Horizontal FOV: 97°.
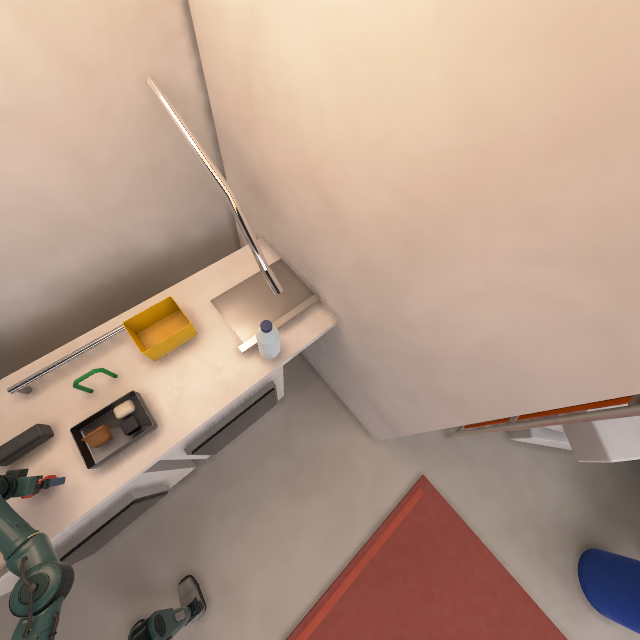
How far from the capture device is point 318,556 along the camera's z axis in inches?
65.09

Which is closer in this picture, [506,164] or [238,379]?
[506,164]

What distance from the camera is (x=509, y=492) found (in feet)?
6.273

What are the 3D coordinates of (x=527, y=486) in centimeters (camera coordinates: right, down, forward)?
(142.0, 113.9, 194.1)

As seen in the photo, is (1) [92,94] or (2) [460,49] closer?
(2) [460,49]

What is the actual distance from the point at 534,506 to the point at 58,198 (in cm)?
302.1

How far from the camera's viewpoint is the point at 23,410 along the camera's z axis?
101.5cm

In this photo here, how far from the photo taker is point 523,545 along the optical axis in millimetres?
1788

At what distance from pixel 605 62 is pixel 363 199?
0.475 metres

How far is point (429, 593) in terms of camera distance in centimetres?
162.0

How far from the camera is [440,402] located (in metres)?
1.033

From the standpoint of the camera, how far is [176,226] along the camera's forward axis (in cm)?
141.3

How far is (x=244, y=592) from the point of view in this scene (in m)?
1.551

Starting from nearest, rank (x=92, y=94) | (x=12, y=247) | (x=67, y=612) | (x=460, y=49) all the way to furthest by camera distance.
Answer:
(x=460, y=49) → (x=92, y=94) → (x=12, y=247) → (x=67, y=612)

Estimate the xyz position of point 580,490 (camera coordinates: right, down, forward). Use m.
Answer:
(1.806, 1.182, 1.966)

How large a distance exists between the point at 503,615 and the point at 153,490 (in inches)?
80.66

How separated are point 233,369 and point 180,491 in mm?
1119

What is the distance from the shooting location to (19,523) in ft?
2.187

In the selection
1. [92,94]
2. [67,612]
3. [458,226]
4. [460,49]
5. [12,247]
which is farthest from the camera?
[67,612]

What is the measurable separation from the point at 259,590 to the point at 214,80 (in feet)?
7.826

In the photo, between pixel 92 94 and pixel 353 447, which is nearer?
pixel 92 94

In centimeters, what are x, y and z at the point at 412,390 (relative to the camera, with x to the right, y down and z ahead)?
(37.4, 28.5, 114.5)

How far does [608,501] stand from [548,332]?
240.2 centimetres
